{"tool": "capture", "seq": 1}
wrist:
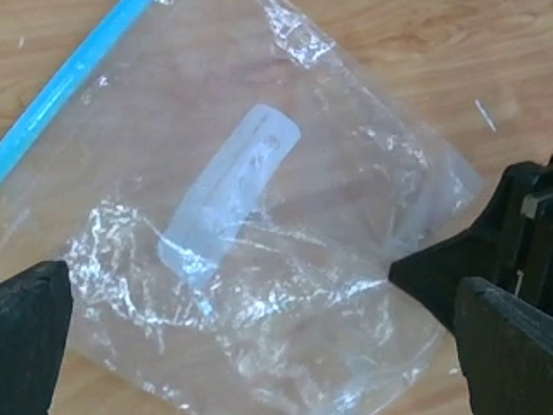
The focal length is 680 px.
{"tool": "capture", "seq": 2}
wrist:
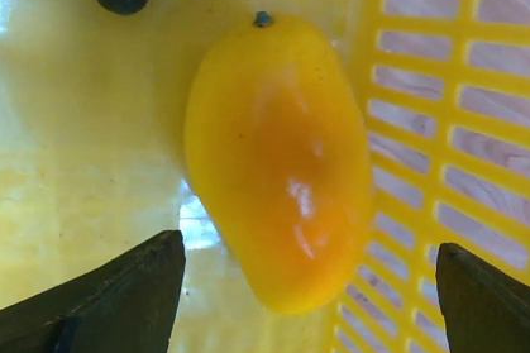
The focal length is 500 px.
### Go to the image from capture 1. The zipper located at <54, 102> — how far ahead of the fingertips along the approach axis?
Approximately 21.4 cm.

